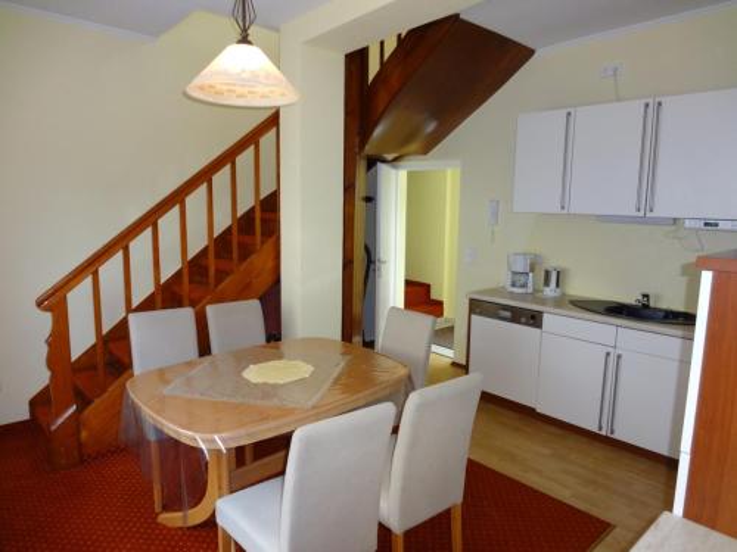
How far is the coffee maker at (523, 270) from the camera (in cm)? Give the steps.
Opposite edges: (521, 252), (521, 293)
Real size ≈ 31.5 cm
Apparent size = 293 - 252 = 41 px
Focal length ≈ 510 px
Distance from the camera = focal length * real size / apparent size = 510 * 31.5 / 41 = 391.8 cm
